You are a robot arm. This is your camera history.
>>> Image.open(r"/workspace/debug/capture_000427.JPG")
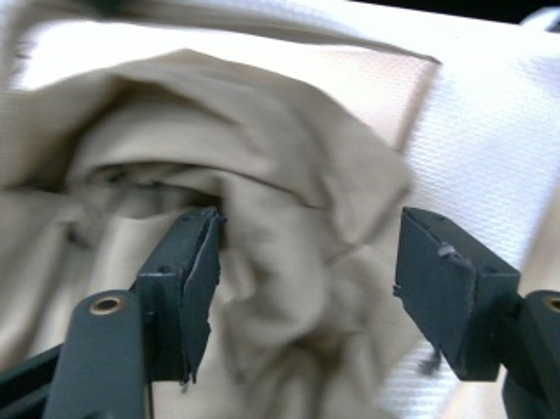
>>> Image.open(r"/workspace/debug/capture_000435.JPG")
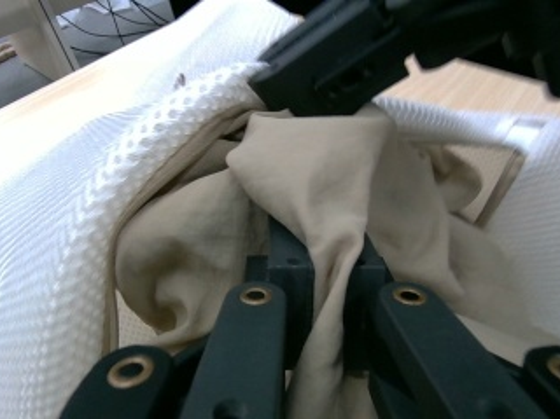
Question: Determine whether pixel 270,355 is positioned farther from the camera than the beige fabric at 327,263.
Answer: nope

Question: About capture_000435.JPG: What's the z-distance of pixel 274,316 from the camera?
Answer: ~2.5 inches

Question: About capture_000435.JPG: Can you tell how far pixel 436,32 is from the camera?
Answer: ~4.6 inches

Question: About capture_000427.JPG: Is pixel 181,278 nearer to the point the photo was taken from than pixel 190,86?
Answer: yep

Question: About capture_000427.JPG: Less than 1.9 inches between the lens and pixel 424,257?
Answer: nope

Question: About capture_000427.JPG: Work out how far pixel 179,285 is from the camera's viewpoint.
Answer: ~2.7 inches

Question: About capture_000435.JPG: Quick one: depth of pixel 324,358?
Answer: ~2.9 inches

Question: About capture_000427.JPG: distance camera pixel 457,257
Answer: ~2.9 inches

